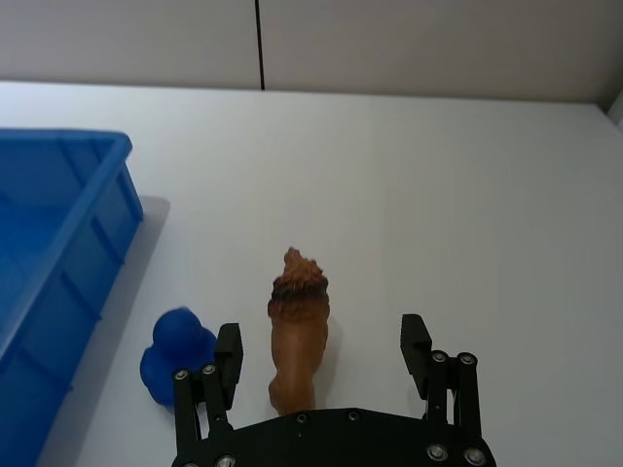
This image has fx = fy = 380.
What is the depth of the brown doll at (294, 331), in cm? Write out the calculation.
Physical span ≈ 3.0 cm
Edge pixels: (272, 331), (327, 331)
Span in pixels = 327 − 272 = 55 px
Distance = focal length × physical span ÷ span in pixels = 380 × 3.0 ÷ 55 = 20.7 cm
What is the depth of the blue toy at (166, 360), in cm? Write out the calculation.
Physical span ≈ 4.5 cm
Edge pixels: (145, 385), (199, 323)
Span in pixels = √((199 − 145)² + (385 − 323)²) = 82 px
Distance = focal length × physical span ÷ span in pixels = 380 × 4.5 ÷ 82 = 20.9 cm
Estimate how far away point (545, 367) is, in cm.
24.3
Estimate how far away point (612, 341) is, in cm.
25.7
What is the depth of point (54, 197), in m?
0.321
